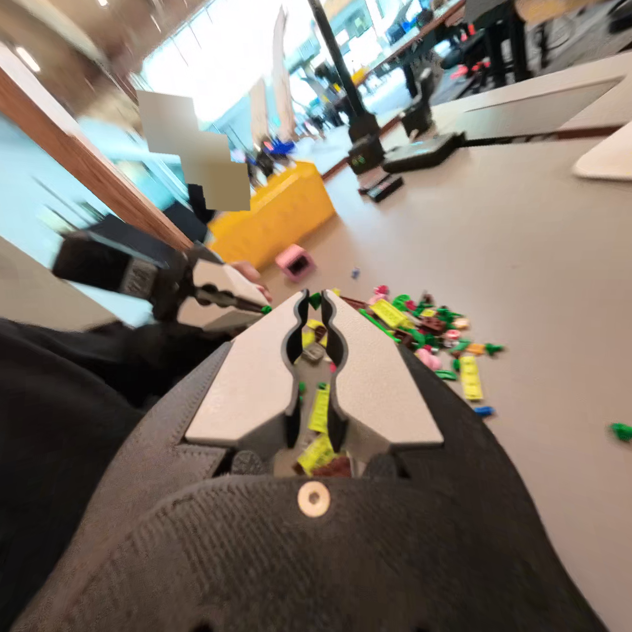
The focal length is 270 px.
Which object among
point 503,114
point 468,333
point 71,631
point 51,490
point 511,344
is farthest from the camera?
point 503,114

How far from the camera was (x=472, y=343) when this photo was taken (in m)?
0.194

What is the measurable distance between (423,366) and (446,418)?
0.064ft

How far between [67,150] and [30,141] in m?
4.690

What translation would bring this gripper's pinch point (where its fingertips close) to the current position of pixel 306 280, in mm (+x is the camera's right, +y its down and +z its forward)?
(-15, -41, 258)

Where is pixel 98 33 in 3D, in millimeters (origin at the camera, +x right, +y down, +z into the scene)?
(-3362, -4365, 4100)

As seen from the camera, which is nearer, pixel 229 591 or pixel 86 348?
pixel 229 591

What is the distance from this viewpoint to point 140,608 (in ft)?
0.125

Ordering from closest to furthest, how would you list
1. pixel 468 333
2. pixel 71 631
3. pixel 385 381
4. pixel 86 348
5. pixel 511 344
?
pixel 71 631, pixel 385 381, pixel 511 344, pixel 468 333, pixel 86 348

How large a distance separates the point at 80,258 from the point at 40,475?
18.7 centimetres

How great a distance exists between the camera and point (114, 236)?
1253 mm

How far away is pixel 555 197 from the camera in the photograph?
24.4cm

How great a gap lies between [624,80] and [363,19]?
257.43 inches

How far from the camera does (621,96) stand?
11.23 inches

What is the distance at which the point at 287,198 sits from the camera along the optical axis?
0.495 meters

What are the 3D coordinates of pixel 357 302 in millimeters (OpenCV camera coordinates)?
(46, -16, 298)

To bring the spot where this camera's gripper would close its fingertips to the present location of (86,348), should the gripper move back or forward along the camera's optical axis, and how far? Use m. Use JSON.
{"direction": "forward", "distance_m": 0.232}

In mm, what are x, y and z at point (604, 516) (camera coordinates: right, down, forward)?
(122, 85, 112)

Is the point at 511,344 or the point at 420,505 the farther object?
the point at 511,344

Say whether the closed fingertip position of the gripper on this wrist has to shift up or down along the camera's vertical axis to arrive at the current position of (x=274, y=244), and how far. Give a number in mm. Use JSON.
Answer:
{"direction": "up", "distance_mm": 131}

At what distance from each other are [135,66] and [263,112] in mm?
4432

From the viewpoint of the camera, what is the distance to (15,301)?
9.713 feet

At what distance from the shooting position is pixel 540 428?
0.142 metres

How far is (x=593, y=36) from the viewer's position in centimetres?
204.3

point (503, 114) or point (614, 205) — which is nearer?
point (614, 205)

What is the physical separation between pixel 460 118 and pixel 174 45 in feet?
21.640

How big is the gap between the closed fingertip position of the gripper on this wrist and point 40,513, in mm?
284
